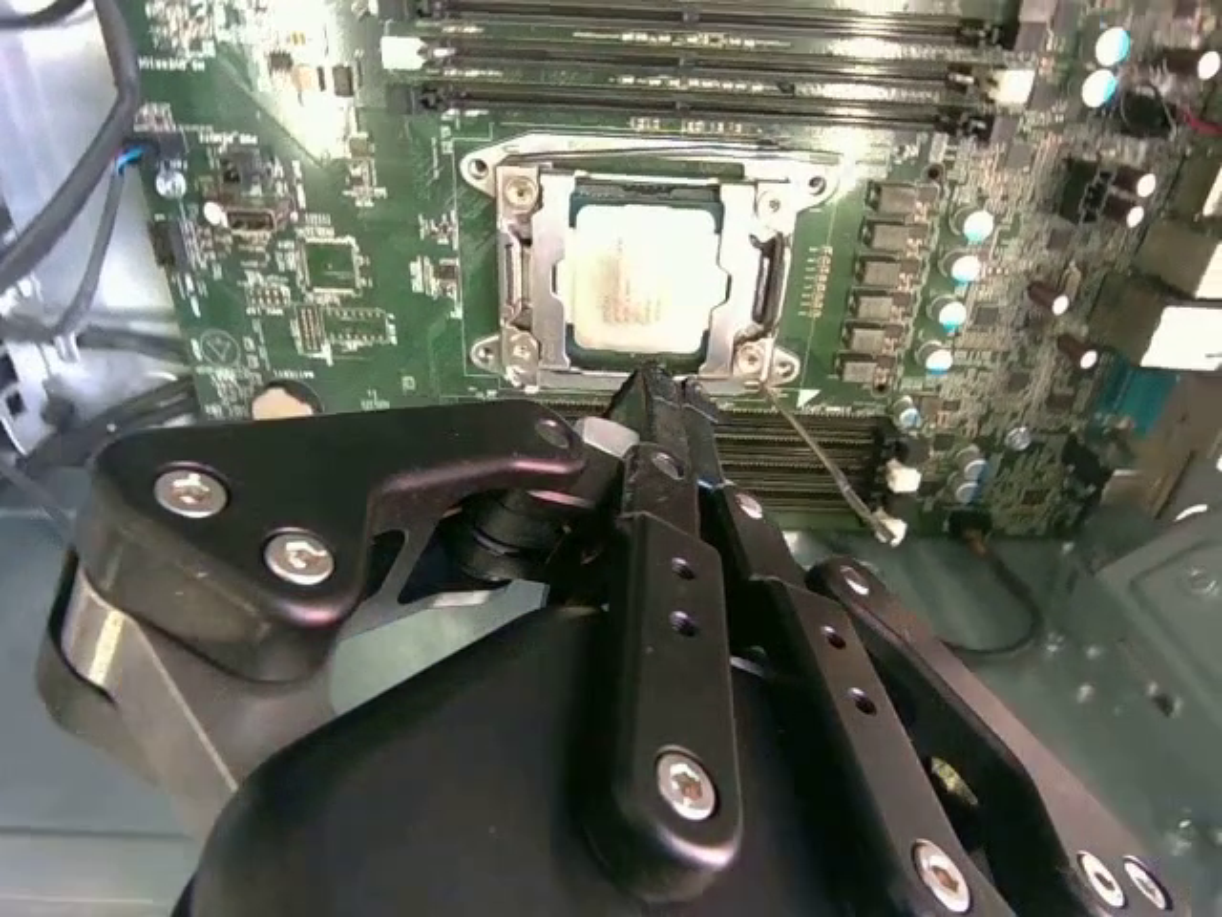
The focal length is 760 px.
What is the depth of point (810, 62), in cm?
19.2
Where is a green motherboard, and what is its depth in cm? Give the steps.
Pixel: (867, 211)
Edges: (165, 267), (1133, 267)
Apparent size = 1133 − 165 = 968 px
Actual size ≈ 28.6 cm
Distance = focal length × actual size / apparent size = 760 × 28.6 / 968 = 22.5 cm
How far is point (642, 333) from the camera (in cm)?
22.5
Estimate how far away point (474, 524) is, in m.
0.11
